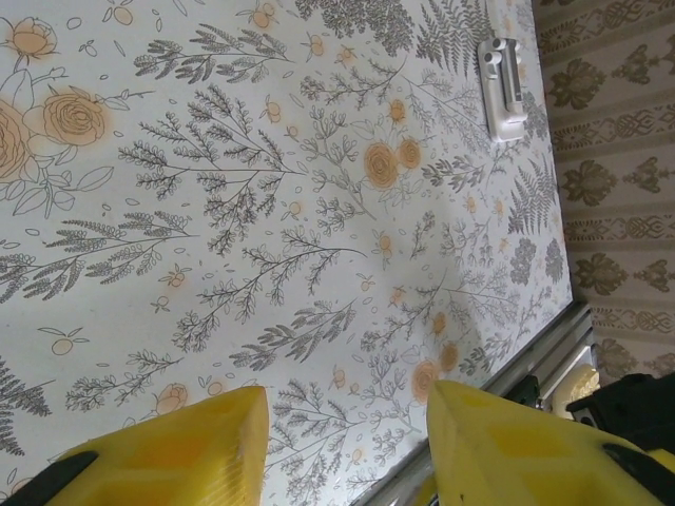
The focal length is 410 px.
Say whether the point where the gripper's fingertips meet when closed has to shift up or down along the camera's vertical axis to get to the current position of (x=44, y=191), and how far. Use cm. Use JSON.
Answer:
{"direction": "up", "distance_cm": 6.5}

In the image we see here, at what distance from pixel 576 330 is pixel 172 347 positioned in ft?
1.94

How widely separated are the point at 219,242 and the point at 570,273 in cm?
59.6

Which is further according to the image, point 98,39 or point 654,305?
point 654,305

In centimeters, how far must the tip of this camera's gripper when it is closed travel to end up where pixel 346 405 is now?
24.4

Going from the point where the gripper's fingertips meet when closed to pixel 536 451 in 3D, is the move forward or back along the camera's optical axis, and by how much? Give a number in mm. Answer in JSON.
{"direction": "back", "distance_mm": 23}

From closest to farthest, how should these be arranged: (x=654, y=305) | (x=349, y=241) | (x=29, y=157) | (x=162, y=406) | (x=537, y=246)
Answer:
(x=29, y=157) < (x=162, y=406) < (x=349, y=241) < (x=537, y=246) < (x=654, y=305)

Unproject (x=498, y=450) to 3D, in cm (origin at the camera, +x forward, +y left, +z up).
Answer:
(6.3, -2.4, -3.1)

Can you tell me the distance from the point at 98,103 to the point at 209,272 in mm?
109

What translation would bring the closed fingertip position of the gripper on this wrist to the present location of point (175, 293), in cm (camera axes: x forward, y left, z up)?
(14.6, 9.9, 1.1)

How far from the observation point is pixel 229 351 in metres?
0.26

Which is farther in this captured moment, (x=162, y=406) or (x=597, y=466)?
(x=162, y=406)

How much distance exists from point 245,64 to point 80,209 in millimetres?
138

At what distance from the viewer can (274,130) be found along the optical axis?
0.28 m

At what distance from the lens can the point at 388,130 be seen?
1.173 ft

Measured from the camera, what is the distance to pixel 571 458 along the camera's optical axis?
0.06 meters

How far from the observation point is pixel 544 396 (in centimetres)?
53.6

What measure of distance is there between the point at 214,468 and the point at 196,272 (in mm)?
200

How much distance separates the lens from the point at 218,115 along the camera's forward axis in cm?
25.8

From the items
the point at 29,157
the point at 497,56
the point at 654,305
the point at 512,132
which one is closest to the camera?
the point at 29,157

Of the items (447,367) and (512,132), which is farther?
(512,132)

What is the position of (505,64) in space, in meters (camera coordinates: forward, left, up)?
(0.449, -0.181, 0.208)

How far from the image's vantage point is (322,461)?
0.31m

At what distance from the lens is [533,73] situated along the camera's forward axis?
0.54 meters

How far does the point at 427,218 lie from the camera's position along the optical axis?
39.1cm

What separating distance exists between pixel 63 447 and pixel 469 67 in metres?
0.47

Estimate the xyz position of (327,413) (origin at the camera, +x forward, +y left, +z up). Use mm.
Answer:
(310, 10, -121)
